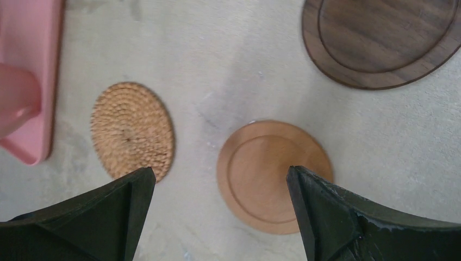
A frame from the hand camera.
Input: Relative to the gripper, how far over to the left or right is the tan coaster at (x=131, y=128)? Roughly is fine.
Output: The lateral offset of the tan coaster at (x=131, y=128) from the gripper fingertips is 9 cm to the left.
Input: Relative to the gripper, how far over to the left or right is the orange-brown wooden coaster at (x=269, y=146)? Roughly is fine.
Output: The lateral offset of the orange-brown wooden coaster at (x=269, y=146) from the gripper fingertips is 4 cm to the right.
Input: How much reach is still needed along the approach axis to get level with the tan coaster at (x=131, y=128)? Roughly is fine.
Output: Projected onto the approach axis, the distance from the fingertips to the tan coaster at (x=131, y=128) comes to 8 cm.
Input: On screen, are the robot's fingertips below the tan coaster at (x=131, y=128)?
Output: Yes.
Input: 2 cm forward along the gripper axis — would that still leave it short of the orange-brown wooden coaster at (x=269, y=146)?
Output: yes
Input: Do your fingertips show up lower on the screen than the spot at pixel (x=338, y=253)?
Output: No.
